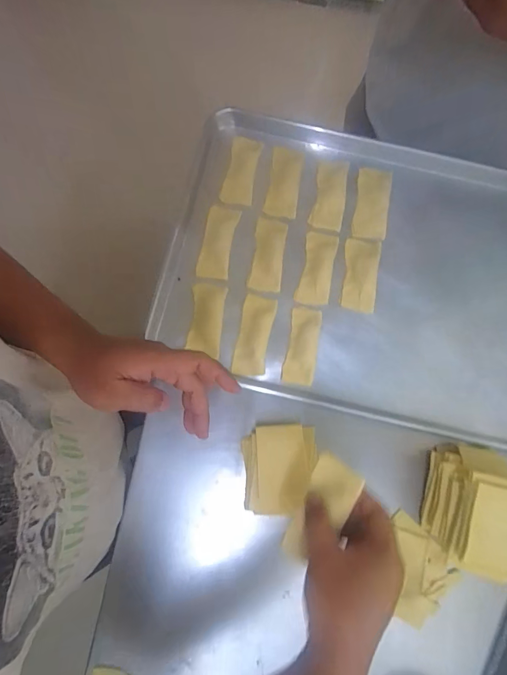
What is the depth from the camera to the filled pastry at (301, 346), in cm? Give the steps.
Opposite edges: (308, 308), (295, 385)
True size across the line of sight: about 10.9 cm
Size in the image = sqrt((308 - 295)^2 + (385 - 308)^2) = 78 px
Focal length: about 370 px
Depth = focal length * true size / size in the image = 370 * 10.9 / 78 = 51.7 cm
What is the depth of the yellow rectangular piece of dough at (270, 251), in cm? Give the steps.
Opposite edges: (274, 219), (262, 292)
True size across the line of sight: about 10.8 cm
Size in the image = sqrt((274 - 262)^2 + (292 - 219)^2) = 74 px
Depth = focal length * true size / size in the image = 370 * 10.8 / 74 = 54.0 cm
